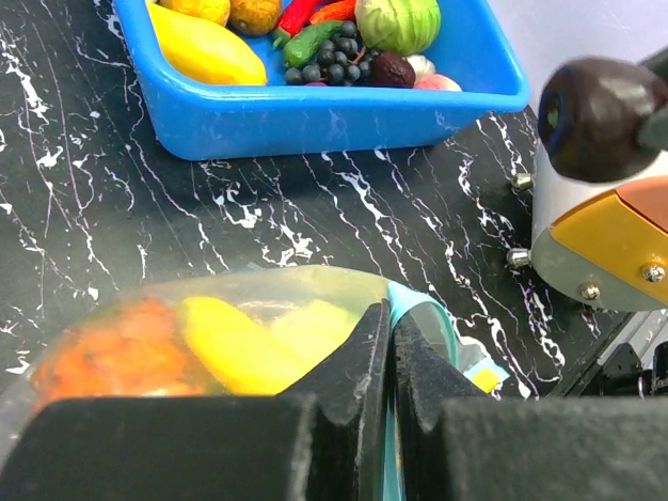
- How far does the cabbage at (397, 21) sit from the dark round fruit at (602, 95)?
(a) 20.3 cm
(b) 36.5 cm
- (b) 36.5 cm
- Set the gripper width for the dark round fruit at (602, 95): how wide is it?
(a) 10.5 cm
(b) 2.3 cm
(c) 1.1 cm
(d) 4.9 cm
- (d) 4.9 cm
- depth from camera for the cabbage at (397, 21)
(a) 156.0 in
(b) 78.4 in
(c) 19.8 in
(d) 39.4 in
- (c) 19.8 in
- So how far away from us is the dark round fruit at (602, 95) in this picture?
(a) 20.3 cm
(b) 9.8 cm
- (a) 20.3 cm
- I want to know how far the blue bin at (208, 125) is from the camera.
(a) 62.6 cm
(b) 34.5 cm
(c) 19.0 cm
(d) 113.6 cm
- (b) 34.5 cm
